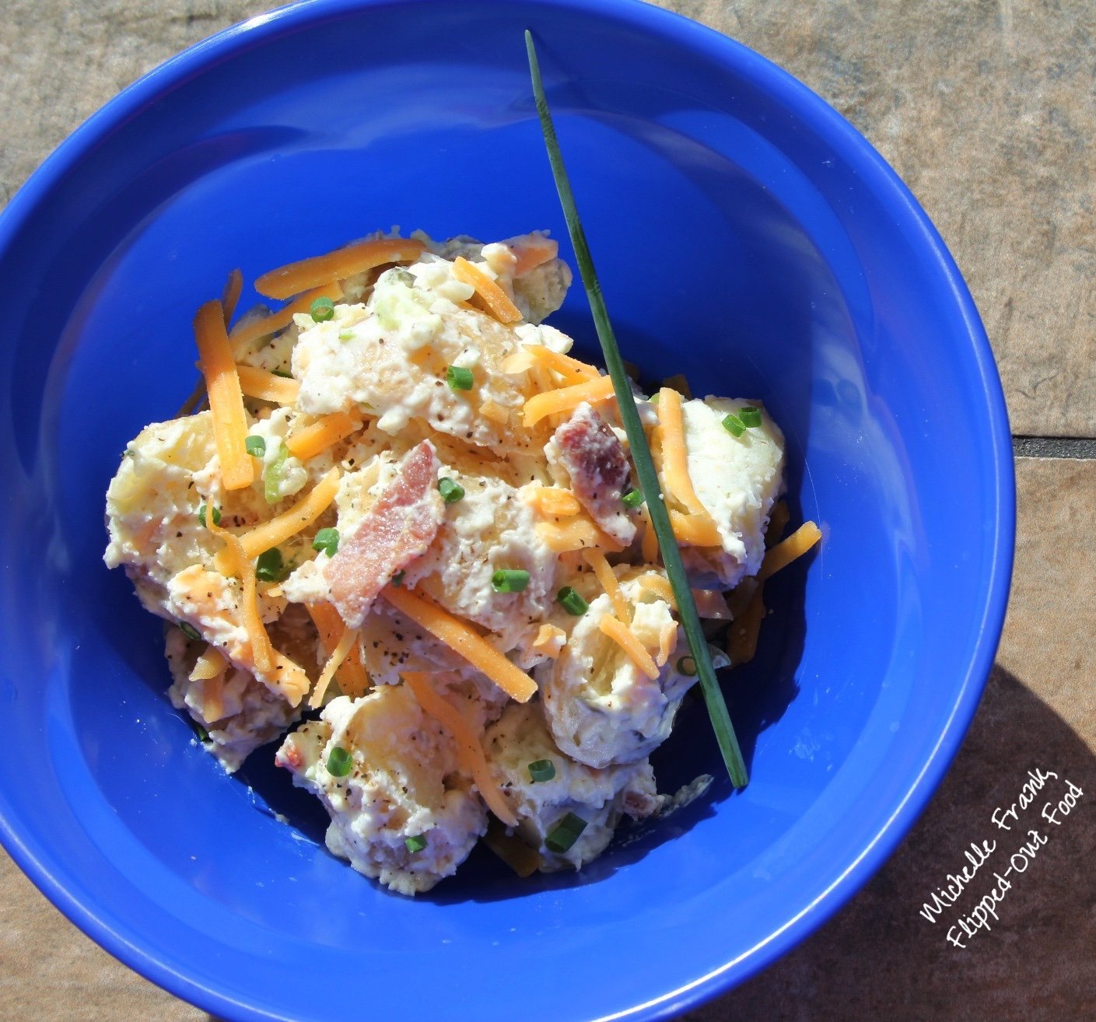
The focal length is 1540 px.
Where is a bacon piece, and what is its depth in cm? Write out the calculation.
Pixel: (388, 534)
Endpoints: (340, 616), (436, 453)
Size in the image = sqrt((436 - 340)^2 + (616 - 453)^2) = 189 px
Real size ≈ 2.8 cm
Depth = focal length * real size / size in the image = 1540 * 2.8 / 189 = 22.8 cm
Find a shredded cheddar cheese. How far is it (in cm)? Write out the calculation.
Pixel: (222, 396)
Endpoints: (208, 302), (240, 488)
Size in the image = sqrt((240 - 208)^2 + (488 - 302)^2) = 189 px
Real size ≈ 3.0 cm
Depth = focal length * real size / size in the image = 1540 * 3.0 / 189 = 24.4 cm
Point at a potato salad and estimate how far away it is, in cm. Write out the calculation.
Pixel: (439, 555)
Endpoints: (204, 309), (664, 807)
Size in the image = sqrt((664 - 204)^2 + (807 - 309)^2) = 678 px
Real size ≈ 10.7 cm
Depth = focal length * real size / size in the image = 1540 * 10.7 / 678 = 24.3 cm
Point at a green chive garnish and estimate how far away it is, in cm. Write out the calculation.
Pixel: (640, 442)
Endpoints: (525, 36), (739, 786)
Size in the image = sqrt((739 - 525)^2 + (786 - 36)^2) = 780 px
Real size ≈ 12.0 cm
Depth = focal length * real size / size in the image = 1540 * 12.0 / 780 = 23.7 cm
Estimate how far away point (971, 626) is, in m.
0.22
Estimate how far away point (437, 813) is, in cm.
24.5
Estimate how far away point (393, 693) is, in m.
0.24
